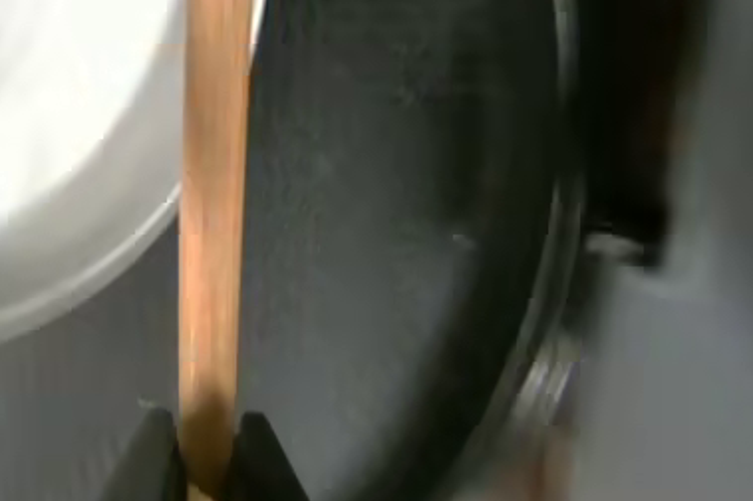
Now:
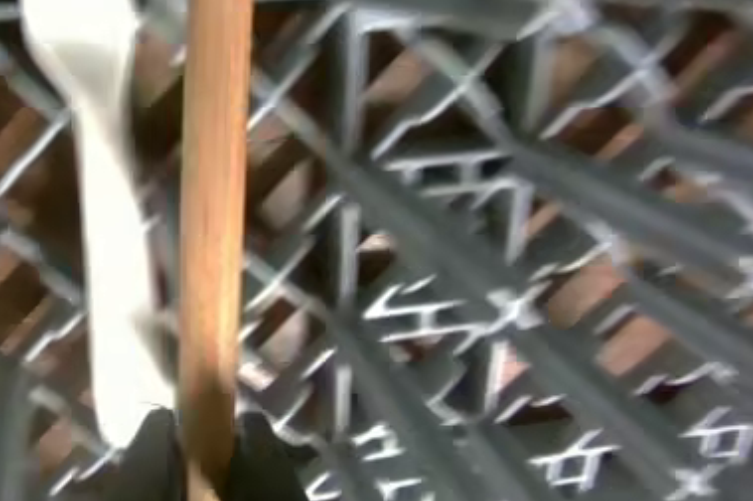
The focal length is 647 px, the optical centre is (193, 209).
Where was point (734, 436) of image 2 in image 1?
out of view
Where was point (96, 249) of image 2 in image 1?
out of view
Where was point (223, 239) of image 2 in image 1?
moved
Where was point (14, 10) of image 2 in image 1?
out of view
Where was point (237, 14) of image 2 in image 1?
moved
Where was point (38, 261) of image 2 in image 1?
out of view
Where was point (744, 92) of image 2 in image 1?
out of view
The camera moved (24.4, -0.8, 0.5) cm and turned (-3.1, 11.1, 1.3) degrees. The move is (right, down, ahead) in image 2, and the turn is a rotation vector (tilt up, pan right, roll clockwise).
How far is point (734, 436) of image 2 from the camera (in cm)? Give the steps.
Match in image 1: out of view, so can't triangulate
Depth ~ 25.7 cm
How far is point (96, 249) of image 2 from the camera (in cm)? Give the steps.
Match in image 1: out of view, so can't triangulate
Depth ~ 16.3 cm
